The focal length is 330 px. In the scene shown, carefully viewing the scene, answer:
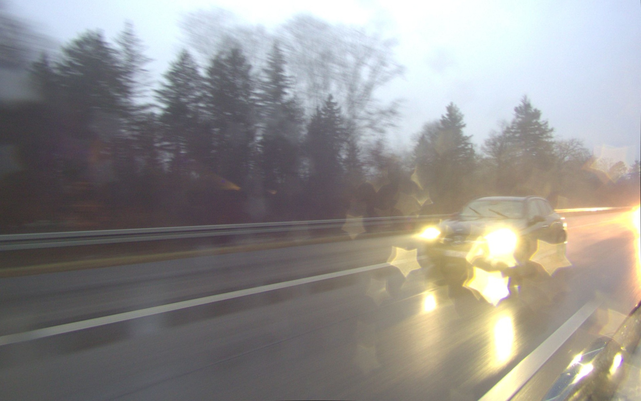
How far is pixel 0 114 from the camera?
1650 centimetres

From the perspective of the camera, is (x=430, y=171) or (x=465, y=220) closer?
(x=465, y=220)

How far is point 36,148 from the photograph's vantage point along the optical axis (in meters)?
17.5

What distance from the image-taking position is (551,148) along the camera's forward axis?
75855 millimetres

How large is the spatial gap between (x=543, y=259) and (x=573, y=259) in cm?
147

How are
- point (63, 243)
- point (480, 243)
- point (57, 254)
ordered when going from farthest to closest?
1. point (57, 254)
2. point (63, 243)
3. point (480, 243)

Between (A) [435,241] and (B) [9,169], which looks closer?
(A) [435,241]

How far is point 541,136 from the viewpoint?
75.6 meters

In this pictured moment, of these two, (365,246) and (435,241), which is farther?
(365,246)

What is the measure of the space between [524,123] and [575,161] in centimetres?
1653

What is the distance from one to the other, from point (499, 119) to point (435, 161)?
39304mm

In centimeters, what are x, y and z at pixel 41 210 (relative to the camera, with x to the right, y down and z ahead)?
(-1512, 70, 1825)

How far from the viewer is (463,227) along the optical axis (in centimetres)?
684

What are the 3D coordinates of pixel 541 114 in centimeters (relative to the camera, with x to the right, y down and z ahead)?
(5312, -1871, 7810)

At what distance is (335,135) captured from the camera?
142ft

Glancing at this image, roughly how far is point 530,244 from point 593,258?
10.2ft

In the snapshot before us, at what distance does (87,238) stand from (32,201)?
15.8 m

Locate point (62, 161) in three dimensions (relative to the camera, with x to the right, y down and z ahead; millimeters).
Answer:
(-14192, -1895, 18532)

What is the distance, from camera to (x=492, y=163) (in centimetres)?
5932

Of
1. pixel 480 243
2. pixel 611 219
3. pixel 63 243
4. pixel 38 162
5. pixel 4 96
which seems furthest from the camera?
pixel 611 219

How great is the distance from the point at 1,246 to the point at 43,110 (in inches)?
587

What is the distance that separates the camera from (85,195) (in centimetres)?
2791

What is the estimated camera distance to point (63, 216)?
2675 cm
